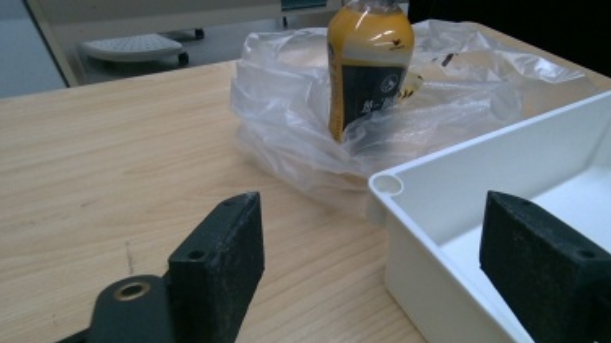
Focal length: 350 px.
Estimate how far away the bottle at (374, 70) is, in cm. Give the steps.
Actual size: about 5.1 cm
Edges: (330, 70), (407, 70)
Apparent size = 407 - 330 = 77 px
Depth = focal length * actual size / apparent size = 350 * 5.1 / 77 = 23.2 cm
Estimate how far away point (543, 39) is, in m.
1.330
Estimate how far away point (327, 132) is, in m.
0.225
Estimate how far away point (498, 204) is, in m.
0.093
